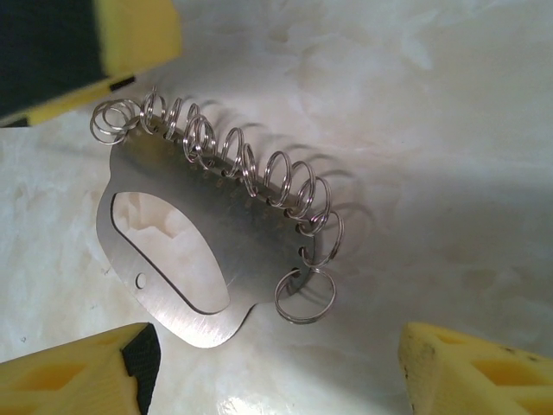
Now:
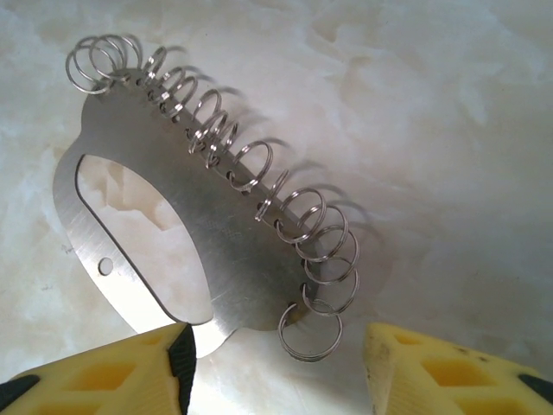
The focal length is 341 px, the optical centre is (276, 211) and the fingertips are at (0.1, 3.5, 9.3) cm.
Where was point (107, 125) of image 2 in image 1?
[127, 164]
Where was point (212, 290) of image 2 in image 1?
[225, 276]
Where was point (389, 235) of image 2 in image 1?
[359, 193]
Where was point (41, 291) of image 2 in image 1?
[90, 311]
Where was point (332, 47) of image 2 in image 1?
[286, 47]
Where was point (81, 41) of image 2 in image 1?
[97, 107]
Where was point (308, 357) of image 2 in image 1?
[305, 319]
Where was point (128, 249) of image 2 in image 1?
[153, 260]
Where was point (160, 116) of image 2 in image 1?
[164, 143]
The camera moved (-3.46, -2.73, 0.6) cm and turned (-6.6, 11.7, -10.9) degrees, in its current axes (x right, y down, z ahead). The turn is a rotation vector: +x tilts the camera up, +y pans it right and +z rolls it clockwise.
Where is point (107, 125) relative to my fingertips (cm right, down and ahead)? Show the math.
In image 1: (127, 164)
Lens distortion: small
Without the rotation = (127, 164) rotated by (6.6, -11.7, 10.9) degrees = (47, 76)
Parallax in x = 47 - 107 = -60 px
Pixels from centre = 47 - 276 = -229 px
Depth = (focal length · move right - pixels from centre · move ahead) / parallax = (341 · (-3.46) - (-229) · 0.6) / (-60) = (-1179.86 - (-137.4)) / (-60) = -1042.46 / (-60) = 17.4 cm
Right of the camera = (x - centre x) · depth / focal length = (107 - 276) · 17.4 / 341 = -8.6 cm
Down from the camera = (y - centre y) · depth / focal length = (125 - 211) · 17.4 / 341 = -4.4 cm
Offset = (right, down, depth) - fingertips = (-8.6, -4.4, 17.4) - (0.1, 3.5, 9.3) = (-8.7, -7.9, 8.1) cm
Between the fingers? no
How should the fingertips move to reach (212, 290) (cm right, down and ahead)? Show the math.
In image 1: (225, 276)
Lens distortion: small
Without the rotation = (225, 276) rotated by (6.6, -11.7, 10.9) degrees = (144, 221)
Parallax in y = 221 - 290 = -69 px
Pixels from centre = 221 - 211 = 10 px
Depth = (focal length · move down - pixels from centre · move ahead) / parallax = (341 · (-2.73) - 10 · 0.6) / (-69) = (-930.93 - 6) / (-69) = -936.93 / (-69) = 13.6 cm
Right of the camera = (x - centre x) · depth / focal length = (212 - 276) · 13.6 / 341 = -2.6 cm
Down from the camera = (y - centre y) · depth / focal length = (290 - 211) · 13.6 / 341 = 3.2 cm
Offset = (right, down, depth) - fingertips = (-2.6, 3.2, 13.6) - (0.1, 3.5, 9.3) = (-2.7, -0.3, 4.3) cm
Between the fingers? no
